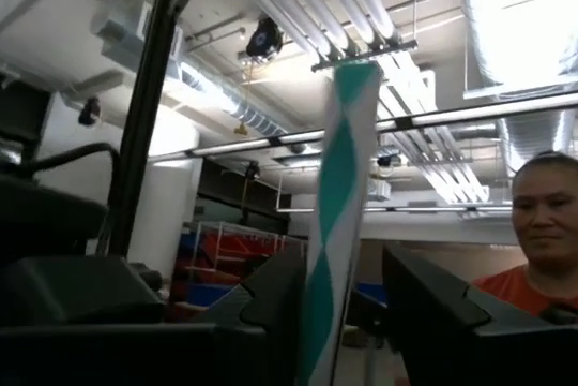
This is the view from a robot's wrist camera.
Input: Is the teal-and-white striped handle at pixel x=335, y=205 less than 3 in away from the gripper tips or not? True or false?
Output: true
